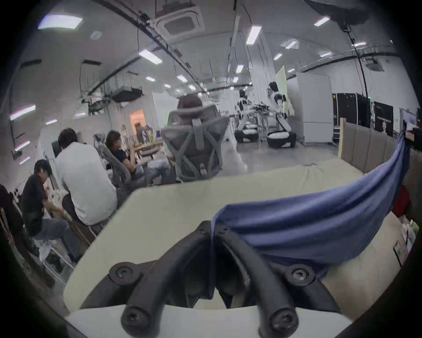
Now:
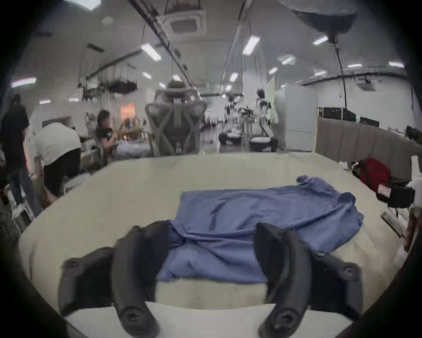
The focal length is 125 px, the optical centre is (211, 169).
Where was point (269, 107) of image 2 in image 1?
[284, 100]
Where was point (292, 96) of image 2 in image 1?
[306, 86]
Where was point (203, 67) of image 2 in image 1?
[206, 62]
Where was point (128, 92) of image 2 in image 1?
[134, 99]
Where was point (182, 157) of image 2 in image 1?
[209, 182]
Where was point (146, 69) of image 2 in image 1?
[149, 74]
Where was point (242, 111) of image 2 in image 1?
[257, 107]
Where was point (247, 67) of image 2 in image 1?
[252, 57]
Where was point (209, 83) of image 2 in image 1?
[215, 77]
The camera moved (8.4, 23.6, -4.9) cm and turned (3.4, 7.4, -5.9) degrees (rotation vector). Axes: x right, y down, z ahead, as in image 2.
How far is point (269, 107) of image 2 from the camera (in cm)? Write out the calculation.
Match in image 1: (284, 100)
Lens distortion: too large to triangulate
Depth ~ 252.2 cm
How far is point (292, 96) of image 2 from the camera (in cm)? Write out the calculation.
Match in image 1: (306, 86)
Lens distortion: too large to triangulate
Depth ~ 230.2 cm
